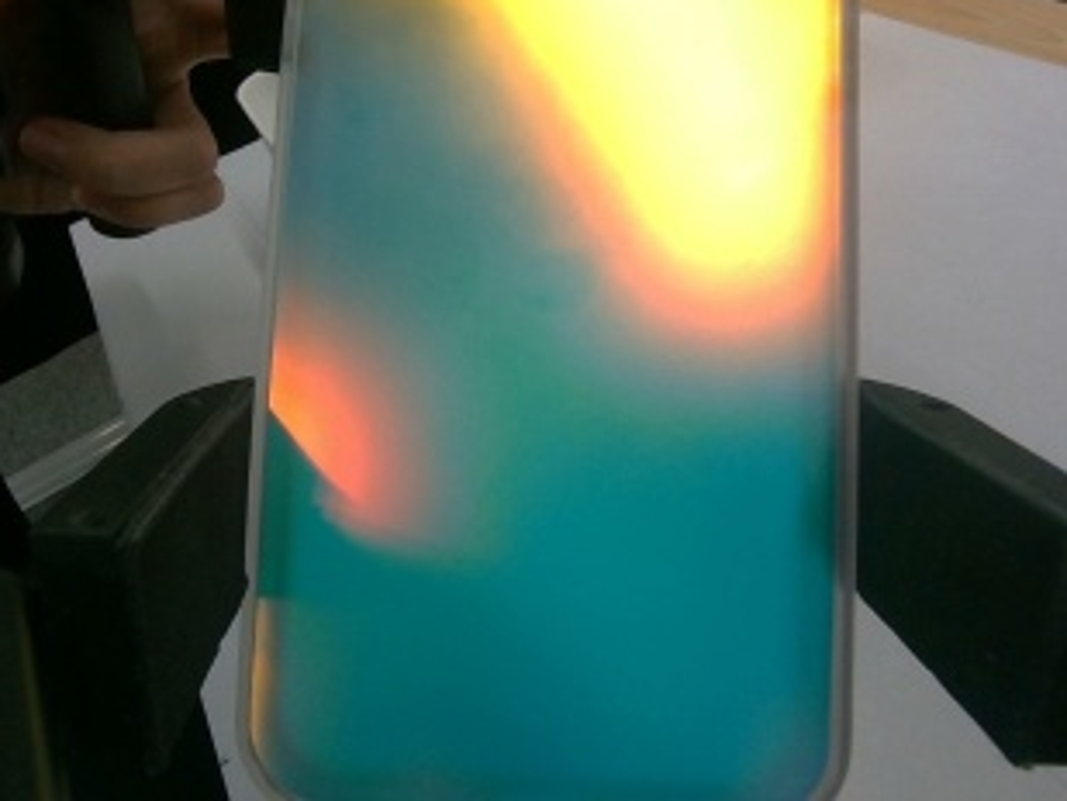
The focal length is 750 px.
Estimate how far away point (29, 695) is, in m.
0.051
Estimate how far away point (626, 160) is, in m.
0.084
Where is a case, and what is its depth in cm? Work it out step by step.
Position in the image: (557, 457)
Edge pixels: (267, 386), (854, 386)
Apparent span = 854 − 267 = 587 px
Physical span ≈ 6.4 cm
Distance from the camera = focal length × physical span ÷ apparent span = 750 × 6.4 ÷ 587 = 8.2 cm
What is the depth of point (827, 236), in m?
0.084
